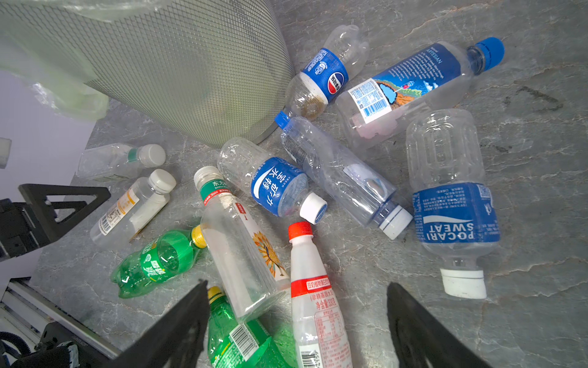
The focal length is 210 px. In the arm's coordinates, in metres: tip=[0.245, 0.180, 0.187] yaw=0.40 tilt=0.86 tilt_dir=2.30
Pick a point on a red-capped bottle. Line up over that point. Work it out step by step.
Red-capped bottle: pixel (313, 296)
Spot straight below the gripper: (346, 268)
Offset right in the picture ≈ -0.029 m
Offset up in the picture ≈ -0.022 m
Picture right, in the arm's axes = (cos(yaw), sin(yaw)) = (cos(0.40), sin(0.40)) = (0.921, 0.389)
Picture up, in the arm's axes = (-sin(yaw), cos(yaw)) = (-0.389, 0.921)
Move = offset right × picture right + offset up × picture up = -0.029 × (0.921, 0.389) + (-0.022) × (-0.389, 0.921) = (-0.018, -0.032) m
Goal = tip + move = (0.245, 0.180) + (-0.018, -0.032) = (0.227, 0.148) m
Length of the move = √((-0.018)² + (-0.032)²) = 0.037 m
Lined up before the move (within 0.02 m)? 0.037 ≥ 0.02, so no
